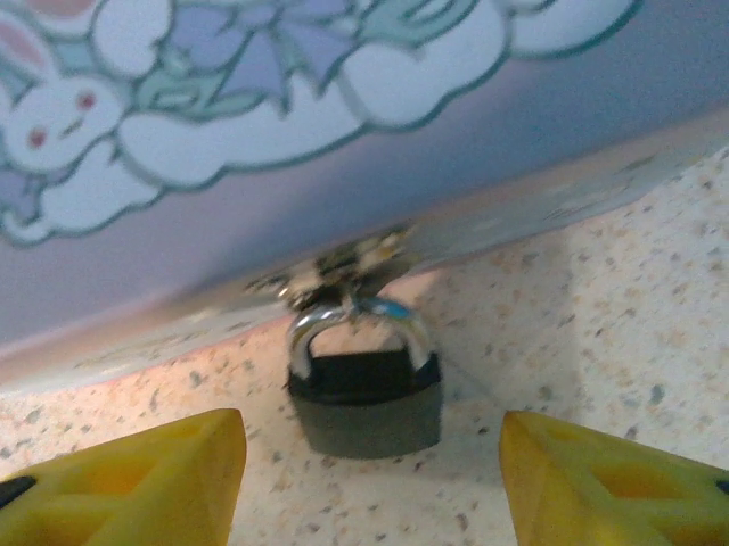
[request] Which one is deeper in the image, the pale blue cartoon tin at (342, 138) or the padlock at (365, 404)?
[reply] the padlock
[request] what depth is the point at (483, 430) at
[reply] 11.1 centimeters
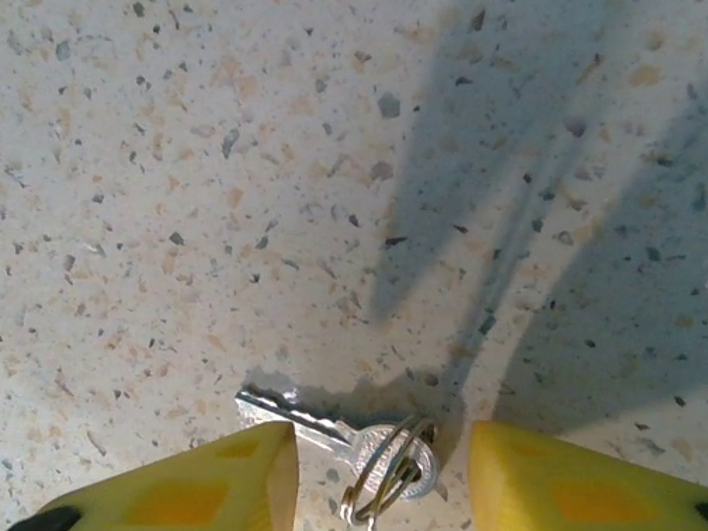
[request] what depth is the key at (322, 426) at
[reply] 10.3 centimeters
